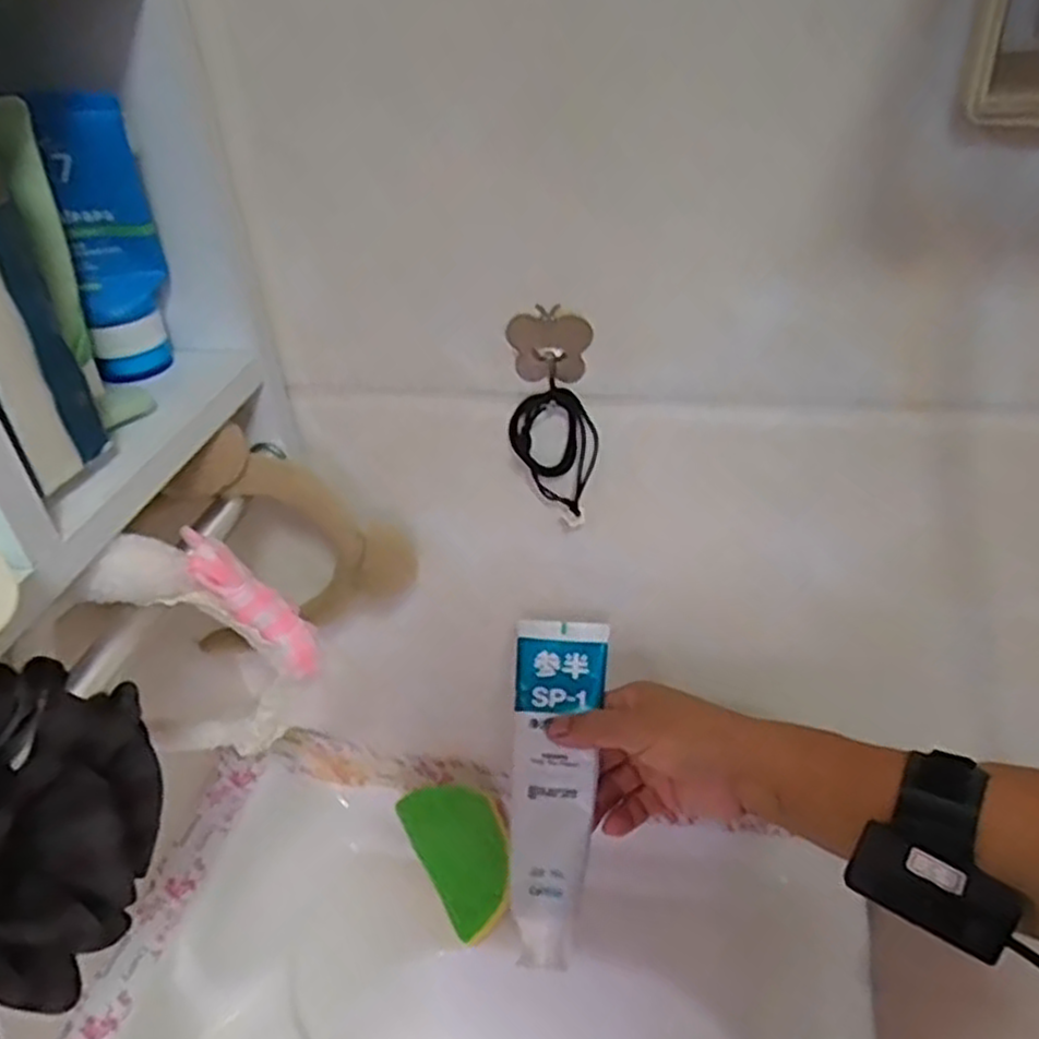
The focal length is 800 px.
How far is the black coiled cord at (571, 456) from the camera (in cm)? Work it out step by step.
Edge pixels: (514, 411), (581, 518)
Actual span ~ 7.2 cm
Apparent span = sqrt((581 - 514)**2 + (518 - 411)**2) = 126 px
Depth = focal length * actual span / apparent span = 800 * 7.2 / 126 = 45.7 cm
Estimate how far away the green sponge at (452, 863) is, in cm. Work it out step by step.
Edge pixels: (409, 791), (484, 938)
Actual span ~ 12.6 cm
Apparent span = sqrt((484 - 409)**2 + (938 - 791)**2) = 165 px
Depth = focal length * actual span / apparent span = 800 * 12.6 / 165 = 61.1 cm
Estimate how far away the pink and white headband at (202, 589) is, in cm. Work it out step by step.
Edge pixels: (120, 536), (264, 750)
Actual span ~ 12.8 cm
Apparent span = sqrt((264 - 120)**2 + (750 - 536)**2) = 258 px
Depth = focal length * actual span / apparent span = 800 * 12.8 / 258 = 39.7 cm
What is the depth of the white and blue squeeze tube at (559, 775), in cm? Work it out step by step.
Edge pixels: (564, 621), (536, 967)
Actual span ~ 20.7 cm
Apparent span = sqrt((564 - 536)**2 + (967 - 621)**2) = 347 px
Depth = focal length * actual span / apparent span = 800 * 20.7 / 347 = 47.7 cm
